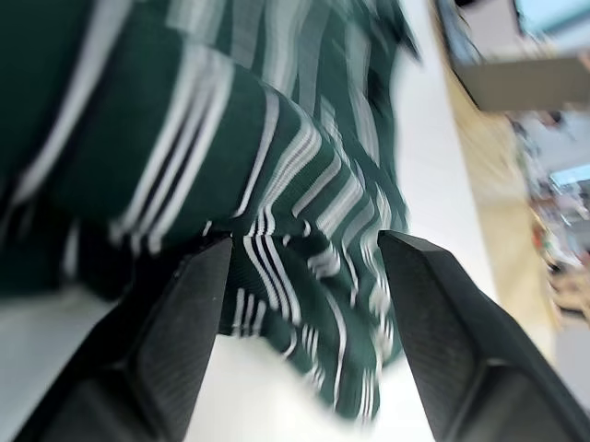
<question>Report the depth value at the point at [19, 337]. Reply in plain English.</question>
<answer>The camera's distance to the point at [19, 337] comes out to 0.075 metres.</answer>
<question>Between the point at [418, 269] and the point at [123, 424], what's the distance? Reply in plain English.</question>
<answer>The 3D distance between the point at [418, 269] and the point at [123, 424] comes to 0.073 metres.</answer>
<question>please estimate depth for the point at [418, 269]
Reply in plain English.</question>
<answer>The point at [418, 269] is at a depth of 0.073 metres.</answer>
